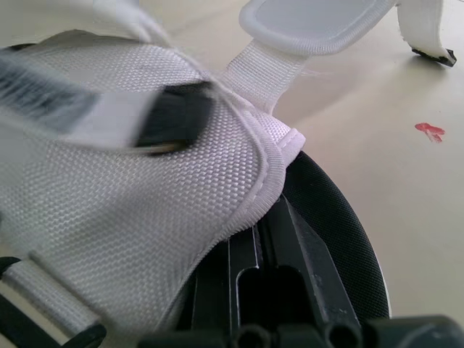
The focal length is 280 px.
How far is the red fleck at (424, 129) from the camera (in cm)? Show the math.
Actual span ≈ 1.2 cm
Opposite edges: (415, 126), (440, 136)
Span in pixels = √((440 - 415)² + (136 - 126)²) = 27 px
Distance from the camera = focal length · actual span / span in pixels = 280 · 1.2 / 27 = 12.4 cm
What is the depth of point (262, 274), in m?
0.06
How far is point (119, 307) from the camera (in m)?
0.06
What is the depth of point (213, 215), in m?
0.06
